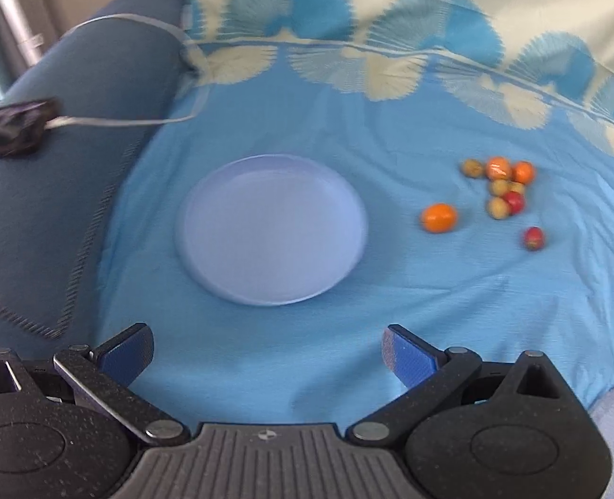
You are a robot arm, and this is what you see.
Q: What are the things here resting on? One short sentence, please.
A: They are resting on a slightly wrinkled blue cloth.
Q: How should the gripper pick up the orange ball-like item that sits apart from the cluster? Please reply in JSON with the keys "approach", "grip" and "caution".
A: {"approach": "come straight down from above with the fingers on either side of it", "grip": "close gently around its middle", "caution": "it may roll or be soft, so move slowly and avoid squeezing hard"}
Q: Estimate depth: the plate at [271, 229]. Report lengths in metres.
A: 0.400 metres.
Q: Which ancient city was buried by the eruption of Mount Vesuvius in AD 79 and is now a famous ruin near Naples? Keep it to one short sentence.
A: The city was Pompeii.
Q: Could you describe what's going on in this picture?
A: A two-fingered gripper is held open above a blue cloth with a patterned band along the top. A round, pale blue dish sits near the middle, and several small orange, red and yellowish-brown round items lie to the right. On the left there is a dark blue padded object with a pale cord running over it.
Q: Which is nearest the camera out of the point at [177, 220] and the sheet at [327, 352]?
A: The sheet at [327, 352].
